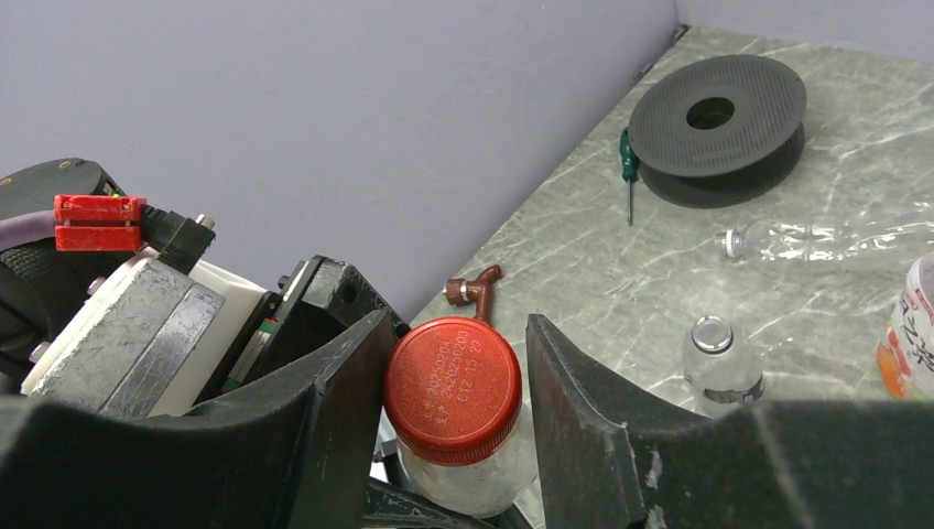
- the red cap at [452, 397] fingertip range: 2.8 cm.
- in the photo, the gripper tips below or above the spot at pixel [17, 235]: Below.
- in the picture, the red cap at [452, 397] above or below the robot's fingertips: Below.
